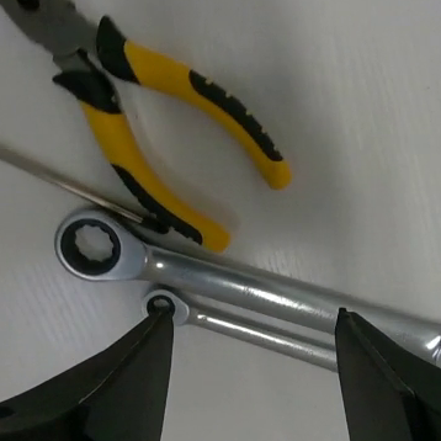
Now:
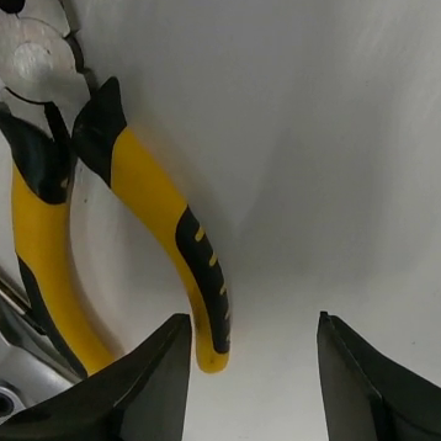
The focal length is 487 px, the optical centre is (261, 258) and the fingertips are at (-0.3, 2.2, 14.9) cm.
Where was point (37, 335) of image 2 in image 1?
[160, 236]
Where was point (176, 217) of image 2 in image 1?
[186, 77]
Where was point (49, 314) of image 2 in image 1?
[154, 197]
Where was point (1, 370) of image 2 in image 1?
[150, 273]
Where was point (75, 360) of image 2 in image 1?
[189, 228]
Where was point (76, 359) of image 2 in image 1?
[190, 226]
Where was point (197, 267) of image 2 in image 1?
[219, 101]
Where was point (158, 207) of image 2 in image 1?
[170, 78]
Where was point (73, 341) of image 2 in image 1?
[178, 210]
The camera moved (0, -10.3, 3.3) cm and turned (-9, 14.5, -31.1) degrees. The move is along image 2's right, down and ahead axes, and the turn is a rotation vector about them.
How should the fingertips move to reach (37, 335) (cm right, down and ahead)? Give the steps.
Match in image 1: (160, 236)
Lens distortion: small
Without the rotation = (160, 236) rotated by (9, -14.5, 31.1) degrees = (74, 66)
Shift in y = 66 - 335 = -269 px
Pixels from centre = 66 - 258 = -192 px
Depth = (focal length · move down - pixels from centre · move ahead) / shift = (487 · (-10.3) - (-192) · 3.3) / (-269) = (-5016.1 - (-633.6)) / (-269) = -4382.5 / (-269) = 16.3 cm
Right of the camera = (x - centre x) · depth / focal length = (37 - 261) · 16.3 / 487 = -7.5 cm
Down from the camera = (y - centre y) · depth / focal length = (335 - 258) · 16.3 / 487 = 2.6 cm
From the fingertips = (right, down, depth) - fingertips = (-7.5, 2.6, 16.3) - (-0.3, 2.2, 14.9) = (-7.2, 0.4, 1.4) cm
If I closed now, would that point be between the fingertips? no
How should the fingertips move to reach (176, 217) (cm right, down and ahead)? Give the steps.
Match in image 1: (186, 77)
Lens distortion: small
Without the rotation = (186, 77) rotated by (9, -14.5, 31.1) degrees = (191, -74)
Shift in y = -74 - 217 = -291 px
Pixels from centre = -74 - 258 = -332 px
Depth = (focal length · move down - pixels from centre · move ahead) / shift = (487 · (-10.3) - (-332) · 3.3) / (-291) = (-5016.1 - (-1095.6)) / (-291) = -3920.5 / (-291) = 13.5 cm
Right of the camera = (x - centre x) · depth / focal length = (176 - 261) · 13.5 / 487 = -2.4 cm
Down from the camera = (y - centre y) · depth / focal length = (217 - 258) · 13.5 / 487 = -1.1 cm
From the fingertips = (right, down, depth) - fingertips = (-2.4, -1.1, 13.5) - (-0.3, 2.2, 14.9) = (-2.1, -3.3, -1.4) cm
If I closed now, would that point be between the fingertips? no
